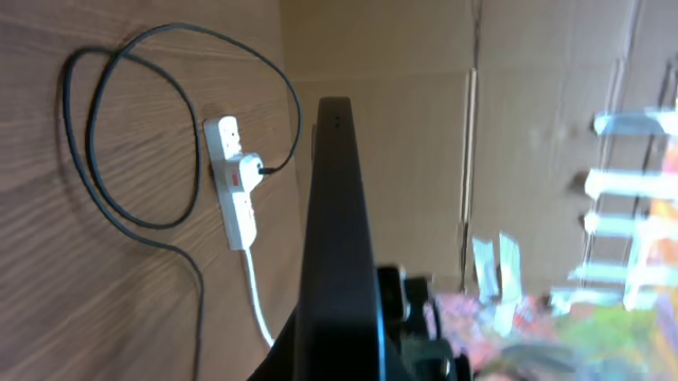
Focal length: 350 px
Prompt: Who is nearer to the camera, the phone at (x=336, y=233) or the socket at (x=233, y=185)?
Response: phone

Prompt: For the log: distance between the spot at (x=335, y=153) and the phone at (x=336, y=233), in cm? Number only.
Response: 3.5

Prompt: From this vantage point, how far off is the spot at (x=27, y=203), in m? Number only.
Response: 0.247

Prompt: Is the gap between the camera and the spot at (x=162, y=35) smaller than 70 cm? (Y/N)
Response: Y.

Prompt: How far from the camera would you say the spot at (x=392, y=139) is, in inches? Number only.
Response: 33.5

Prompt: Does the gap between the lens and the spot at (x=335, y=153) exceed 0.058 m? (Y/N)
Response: Y.

